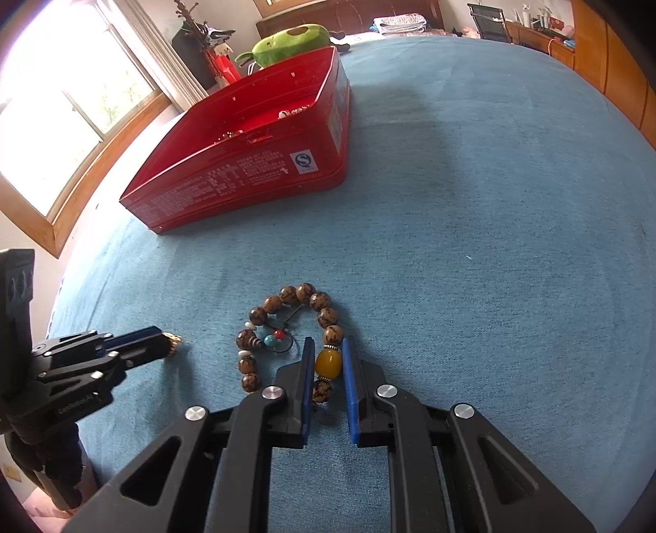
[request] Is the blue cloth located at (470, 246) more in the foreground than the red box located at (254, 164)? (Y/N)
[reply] Y
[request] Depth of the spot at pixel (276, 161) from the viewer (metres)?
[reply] Roughly 0.165 metres.
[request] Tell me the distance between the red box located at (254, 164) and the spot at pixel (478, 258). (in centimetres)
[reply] 16.4 centimetres
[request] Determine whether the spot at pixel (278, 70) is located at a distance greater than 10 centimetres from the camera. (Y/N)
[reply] Y
